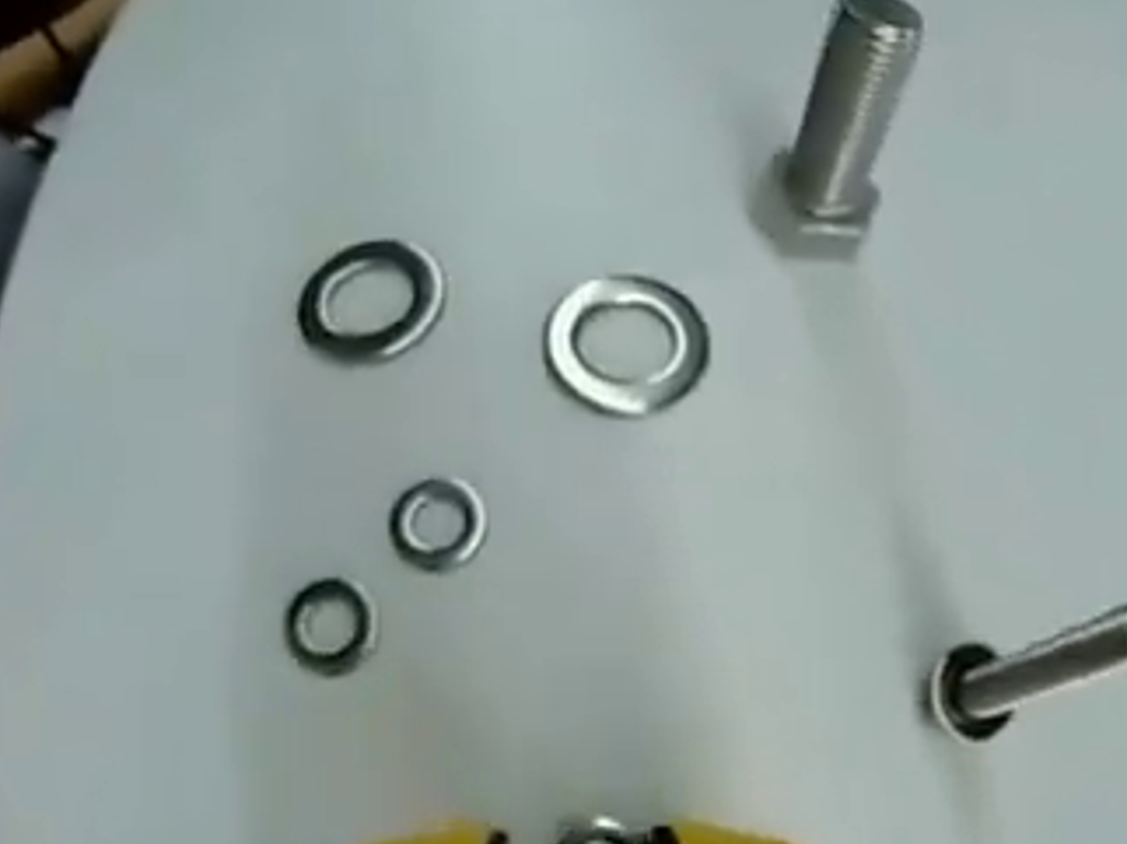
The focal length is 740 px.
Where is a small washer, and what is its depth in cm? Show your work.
Position in the image: (603, 393)
Endpoints: (547, 346), (705, 346)
Apparent size = 705 − 547 = 158 px
True size ≈ 3.5 cm
Distance = focal length × true size / apparent size = 740 × 3.5 / 158 = 16.4 cm
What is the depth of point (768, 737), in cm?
12.9
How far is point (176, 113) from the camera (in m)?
0.211
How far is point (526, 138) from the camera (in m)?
0.190
